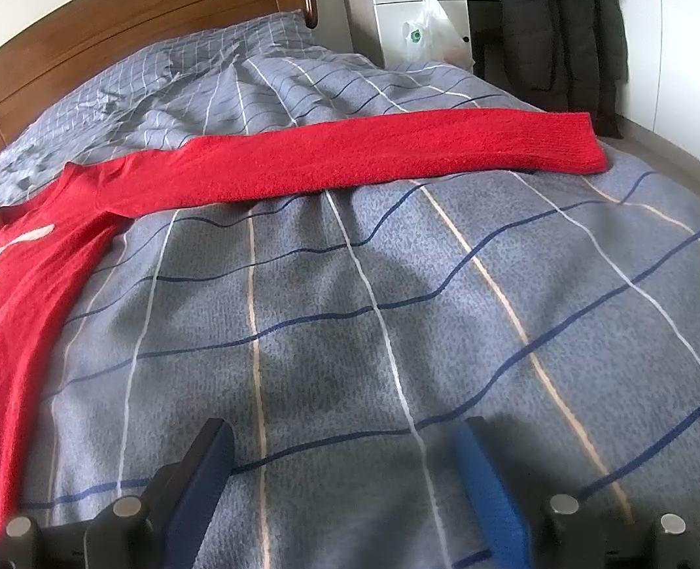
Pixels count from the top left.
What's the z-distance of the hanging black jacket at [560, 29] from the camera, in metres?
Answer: 1.221 m
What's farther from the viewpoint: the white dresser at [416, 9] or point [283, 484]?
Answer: The white dresser at [416, 9]
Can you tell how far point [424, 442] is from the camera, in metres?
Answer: 0.109 m
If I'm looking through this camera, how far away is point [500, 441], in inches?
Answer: 3.8 in
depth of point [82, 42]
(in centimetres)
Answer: 120.4 cm
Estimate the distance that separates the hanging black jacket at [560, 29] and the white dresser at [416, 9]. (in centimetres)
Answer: 58.1 cm
